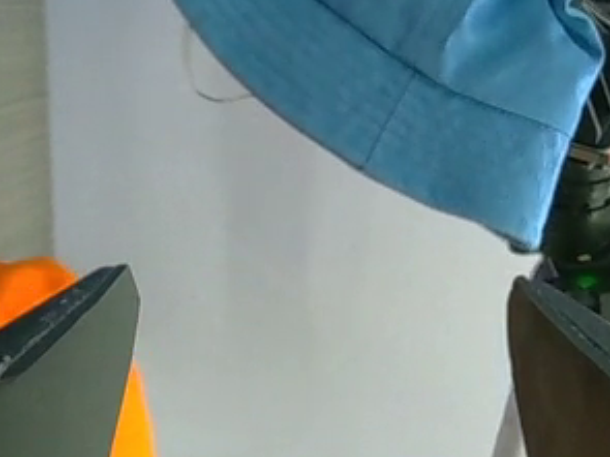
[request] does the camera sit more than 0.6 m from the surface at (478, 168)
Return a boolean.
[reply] False
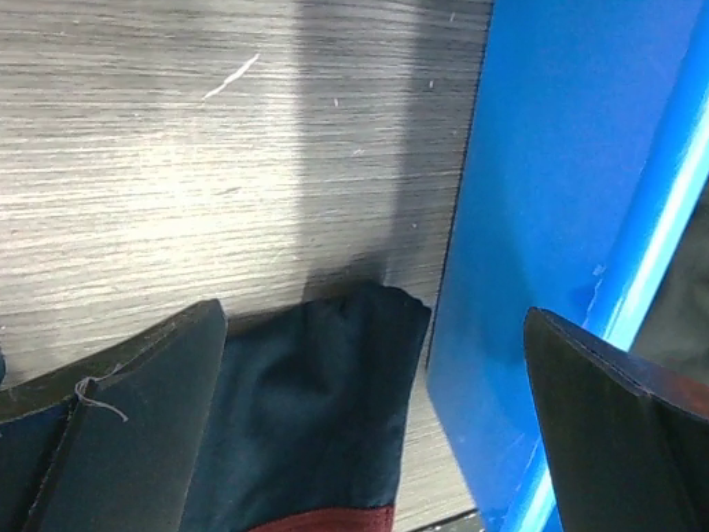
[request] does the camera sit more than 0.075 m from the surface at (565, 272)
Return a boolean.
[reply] True
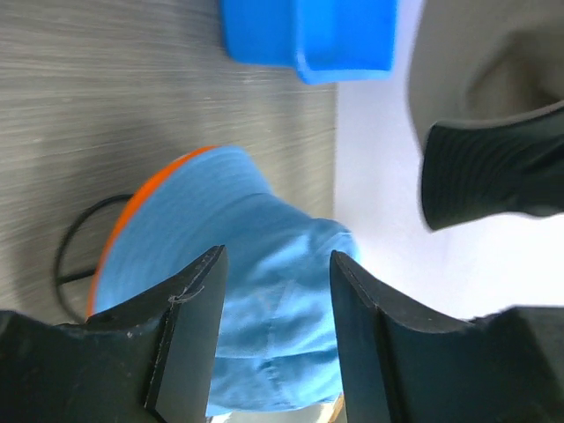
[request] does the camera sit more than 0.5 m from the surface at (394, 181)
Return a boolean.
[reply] True
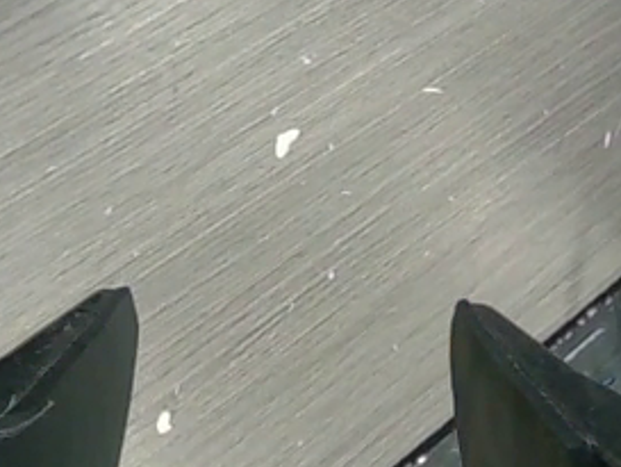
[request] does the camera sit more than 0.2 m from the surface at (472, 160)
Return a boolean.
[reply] True
